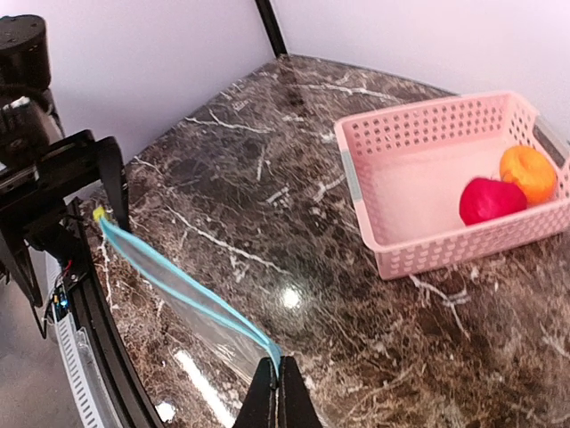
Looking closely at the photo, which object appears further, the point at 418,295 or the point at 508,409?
the point at 418,295

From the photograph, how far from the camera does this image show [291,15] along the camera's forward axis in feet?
2.35

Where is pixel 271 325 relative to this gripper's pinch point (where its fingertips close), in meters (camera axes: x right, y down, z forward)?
(-0.006, 0.074, 0.240)

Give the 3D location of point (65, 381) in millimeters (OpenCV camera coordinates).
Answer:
(-331, 260, 349)

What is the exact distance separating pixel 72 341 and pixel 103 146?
1.248 ft

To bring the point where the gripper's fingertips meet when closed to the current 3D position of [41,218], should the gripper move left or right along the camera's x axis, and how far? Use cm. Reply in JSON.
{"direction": "left", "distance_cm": 19.9}

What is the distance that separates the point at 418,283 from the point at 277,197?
9.35 inches

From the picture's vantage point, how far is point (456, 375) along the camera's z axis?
0.771 feet

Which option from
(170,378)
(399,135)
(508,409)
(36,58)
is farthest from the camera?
(399,135)

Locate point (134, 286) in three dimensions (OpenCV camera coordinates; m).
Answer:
(-0.220, 0.111, 0.431)

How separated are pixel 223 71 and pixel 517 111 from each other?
0.72 meters

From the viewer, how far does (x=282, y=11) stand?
0.73 meters

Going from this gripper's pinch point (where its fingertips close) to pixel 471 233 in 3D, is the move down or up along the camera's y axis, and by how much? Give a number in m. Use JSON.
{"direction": "up", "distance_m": 0.035}

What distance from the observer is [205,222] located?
1.542 feet

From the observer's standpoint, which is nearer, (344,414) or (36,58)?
(36,58)

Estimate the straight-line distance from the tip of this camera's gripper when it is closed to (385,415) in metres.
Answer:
0.22

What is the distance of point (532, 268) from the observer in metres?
0.27

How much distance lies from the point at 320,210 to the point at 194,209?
21.1cm

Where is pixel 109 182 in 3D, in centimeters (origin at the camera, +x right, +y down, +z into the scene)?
(-12.1, -2.3, 19.8)

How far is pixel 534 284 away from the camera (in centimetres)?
25.3

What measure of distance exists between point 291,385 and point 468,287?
297 mm

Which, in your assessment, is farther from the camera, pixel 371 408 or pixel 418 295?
pixel 418 295

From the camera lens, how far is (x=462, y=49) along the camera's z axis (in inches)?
17.20

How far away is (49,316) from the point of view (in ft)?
1.46

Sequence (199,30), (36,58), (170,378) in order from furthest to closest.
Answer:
(199,30), (170,378), (36,58)

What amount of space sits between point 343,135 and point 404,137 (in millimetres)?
107

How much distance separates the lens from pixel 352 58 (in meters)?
0.68
